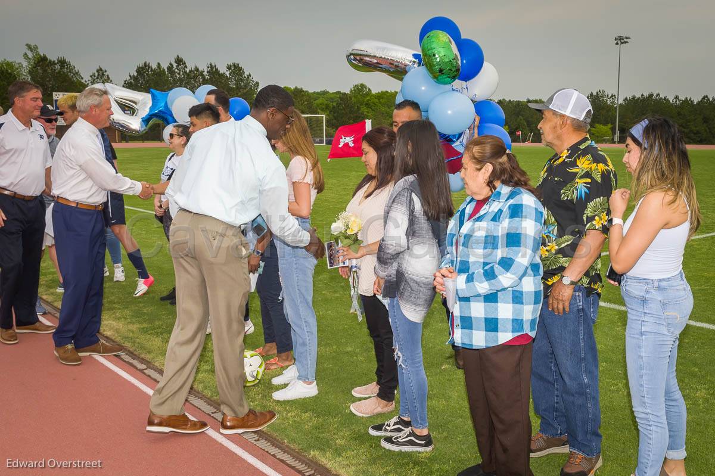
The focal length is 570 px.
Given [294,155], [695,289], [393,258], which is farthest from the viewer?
[695,289]

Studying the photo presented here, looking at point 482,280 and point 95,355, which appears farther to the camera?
point 95,355

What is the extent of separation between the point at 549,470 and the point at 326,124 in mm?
68164

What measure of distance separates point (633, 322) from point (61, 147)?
4.96 m

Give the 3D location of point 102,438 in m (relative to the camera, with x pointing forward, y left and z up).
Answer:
(4.18, 1.86, -1.46)

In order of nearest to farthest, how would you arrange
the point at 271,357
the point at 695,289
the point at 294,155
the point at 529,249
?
the point at 529,249, the point at 294,155, the point at 271,357, the point at 695,289

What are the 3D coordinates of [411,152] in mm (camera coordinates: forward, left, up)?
(3559, -334, 531)

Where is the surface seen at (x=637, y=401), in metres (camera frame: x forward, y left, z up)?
(3.18, -1.55, -0.91)

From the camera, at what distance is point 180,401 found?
13.8 ft

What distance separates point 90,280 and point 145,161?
28.1 meters

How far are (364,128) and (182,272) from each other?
14.3 ft

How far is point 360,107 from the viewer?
7850 centimetres

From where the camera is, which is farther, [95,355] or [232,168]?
[95,355]

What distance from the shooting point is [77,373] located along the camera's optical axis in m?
5.35

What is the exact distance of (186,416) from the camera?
167 inches

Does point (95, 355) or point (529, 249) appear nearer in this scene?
point (529, 249)

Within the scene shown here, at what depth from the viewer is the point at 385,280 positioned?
374 cm

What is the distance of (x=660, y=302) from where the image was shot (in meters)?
3.05

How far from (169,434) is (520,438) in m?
2.58

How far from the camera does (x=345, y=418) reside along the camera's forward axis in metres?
4.48

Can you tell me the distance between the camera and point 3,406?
4.66 metres

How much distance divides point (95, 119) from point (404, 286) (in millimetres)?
3592

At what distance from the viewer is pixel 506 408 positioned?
10.1 feet
